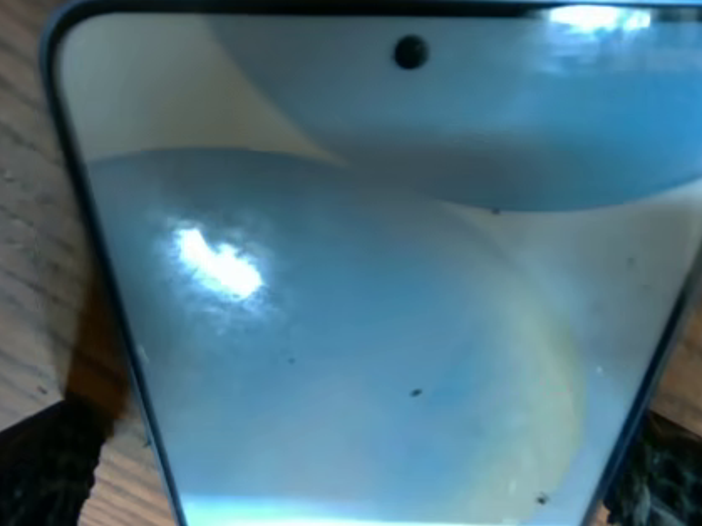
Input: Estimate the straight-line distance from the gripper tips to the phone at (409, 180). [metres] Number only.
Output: 0.052
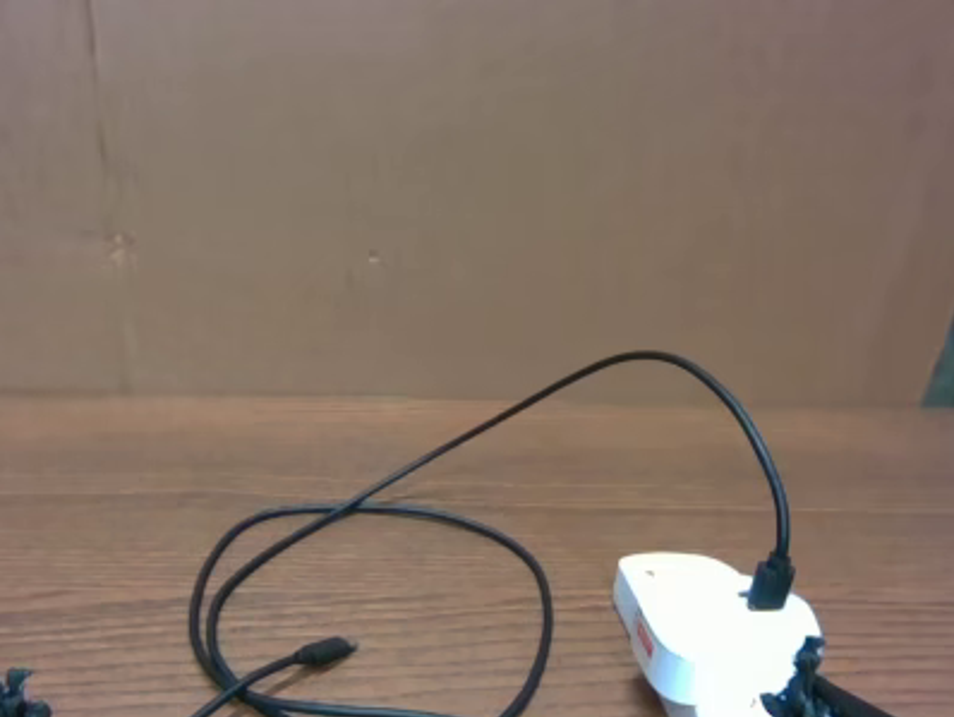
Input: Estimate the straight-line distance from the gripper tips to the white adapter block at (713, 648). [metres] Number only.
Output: 0.242
